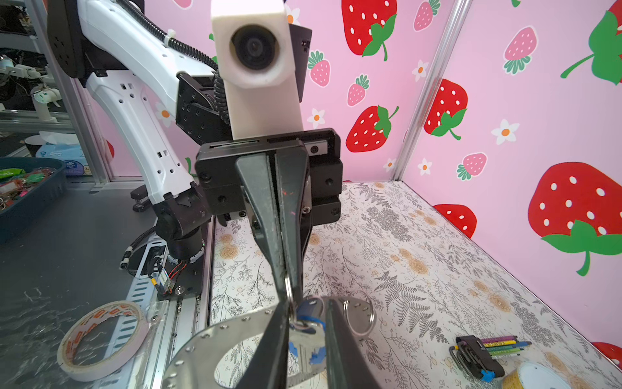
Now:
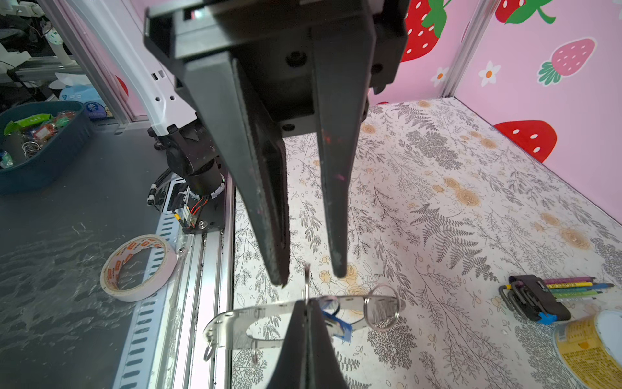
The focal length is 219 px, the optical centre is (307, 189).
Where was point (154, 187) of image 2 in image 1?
[129, 249]
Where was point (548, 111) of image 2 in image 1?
[468, 198]
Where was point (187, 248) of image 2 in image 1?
[161, 316]
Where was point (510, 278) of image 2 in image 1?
[457, 339]
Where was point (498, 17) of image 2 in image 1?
[425, 130]
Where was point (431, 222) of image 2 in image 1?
[392, 288]
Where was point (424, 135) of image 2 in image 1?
[381, 211]
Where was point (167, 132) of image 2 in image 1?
[163, 199]
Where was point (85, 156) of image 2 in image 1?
[52, 214]
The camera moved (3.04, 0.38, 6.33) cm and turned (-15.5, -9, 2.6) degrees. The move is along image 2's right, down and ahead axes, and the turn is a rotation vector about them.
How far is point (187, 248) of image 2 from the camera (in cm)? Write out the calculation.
In image 1: (161, 316)
Lens distortion: small, but non-square pixels can throw off triangulation
Depth ≈ 36.9 cm
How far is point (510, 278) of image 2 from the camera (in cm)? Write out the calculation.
In image 1: (457, 339)
Lens distortion: small, but non-square pixels can throw off triangulation
Depth ≈ 33.0 cm
